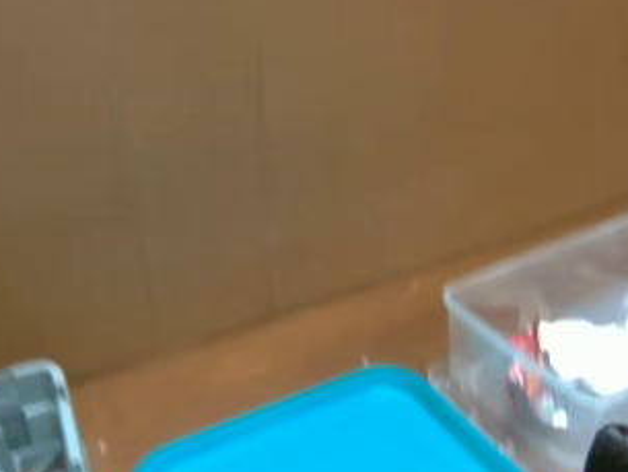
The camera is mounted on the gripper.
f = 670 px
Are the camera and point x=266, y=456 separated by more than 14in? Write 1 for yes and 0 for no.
1
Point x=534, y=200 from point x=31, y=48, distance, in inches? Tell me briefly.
In the real scene, point x=534, y=200 and point x=31, y=48 are separated by 27in, point to point.
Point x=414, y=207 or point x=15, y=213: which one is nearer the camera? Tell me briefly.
Depth-wise, of point x=414, y=207 and point x=15, y=213, the nearer is point x=15, y=213.
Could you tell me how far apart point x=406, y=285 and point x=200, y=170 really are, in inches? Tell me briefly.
The actual distance between point x=406, y=285 and point x=200, y=170 is close to 13in.
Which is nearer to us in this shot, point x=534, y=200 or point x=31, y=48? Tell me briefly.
Checking point x=534, y=200 against point x=31, y=48, the one with less depth is point x=31, y=48.
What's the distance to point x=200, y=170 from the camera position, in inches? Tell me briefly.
Measured from the camera, point x=200, y=170 is 27in away.
